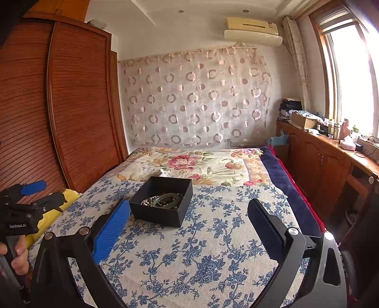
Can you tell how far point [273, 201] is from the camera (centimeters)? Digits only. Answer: 34.2
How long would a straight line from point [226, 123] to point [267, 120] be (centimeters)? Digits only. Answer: 65.0
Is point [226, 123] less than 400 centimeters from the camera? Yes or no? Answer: yes
